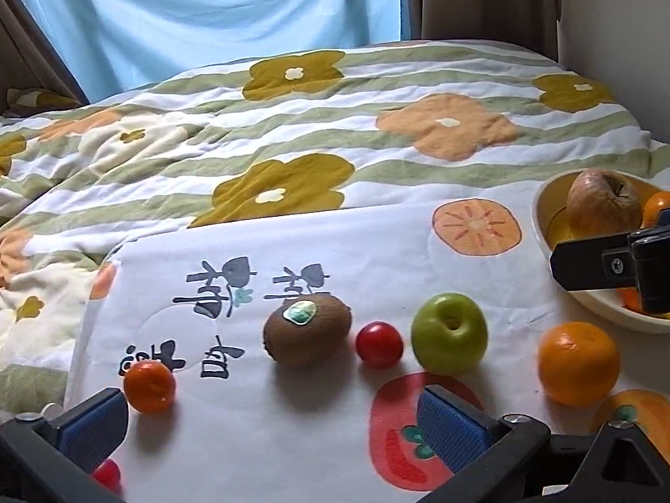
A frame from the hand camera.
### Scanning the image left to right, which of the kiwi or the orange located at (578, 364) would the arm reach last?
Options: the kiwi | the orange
the orange

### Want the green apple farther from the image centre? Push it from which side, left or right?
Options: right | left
left

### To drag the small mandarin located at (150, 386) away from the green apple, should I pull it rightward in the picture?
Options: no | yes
no

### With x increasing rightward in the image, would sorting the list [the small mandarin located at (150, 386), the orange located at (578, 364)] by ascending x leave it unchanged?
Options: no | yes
yes

